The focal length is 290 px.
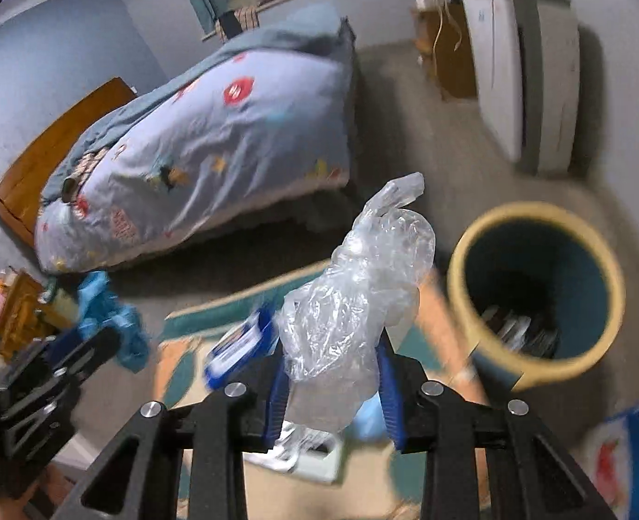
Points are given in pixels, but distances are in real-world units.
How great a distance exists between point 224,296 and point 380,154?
29.74 inches

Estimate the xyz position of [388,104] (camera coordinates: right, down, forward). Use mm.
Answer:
(347, -810, 1295)

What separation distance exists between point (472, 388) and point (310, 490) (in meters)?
0.228

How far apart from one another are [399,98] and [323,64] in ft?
3.537

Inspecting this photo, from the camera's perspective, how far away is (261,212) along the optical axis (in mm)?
688

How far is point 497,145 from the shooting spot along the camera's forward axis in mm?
835

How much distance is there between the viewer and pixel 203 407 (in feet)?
0.219

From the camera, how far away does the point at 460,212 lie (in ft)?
2.364

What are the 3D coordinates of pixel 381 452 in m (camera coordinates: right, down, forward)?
(0.067, 0.217, 0.263)

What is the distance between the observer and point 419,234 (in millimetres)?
122

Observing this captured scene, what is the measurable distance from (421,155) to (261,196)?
658mm

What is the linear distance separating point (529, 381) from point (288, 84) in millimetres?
581

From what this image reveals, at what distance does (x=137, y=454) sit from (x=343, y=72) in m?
0.597

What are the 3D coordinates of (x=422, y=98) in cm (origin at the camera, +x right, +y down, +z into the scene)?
(52.4, -85.0, 124.2)

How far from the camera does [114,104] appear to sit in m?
1.883

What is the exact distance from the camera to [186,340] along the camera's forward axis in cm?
47.8

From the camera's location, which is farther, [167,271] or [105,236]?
[167,271]

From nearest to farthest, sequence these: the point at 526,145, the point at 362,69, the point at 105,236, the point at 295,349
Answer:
the point at 295,349 → the point at 526,145 → the point at 105,236 → the point at 362,69

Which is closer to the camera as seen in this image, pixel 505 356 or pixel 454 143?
pixel 505 356

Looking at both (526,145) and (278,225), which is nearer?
(526,145)

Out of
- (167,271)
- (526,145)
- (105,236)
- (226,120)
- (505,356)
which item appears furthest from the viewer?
(167,271)

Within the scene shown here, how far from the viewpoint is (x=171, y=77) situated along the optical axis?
257.6 centimetres

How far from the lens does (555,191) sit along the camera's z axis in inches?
24.73
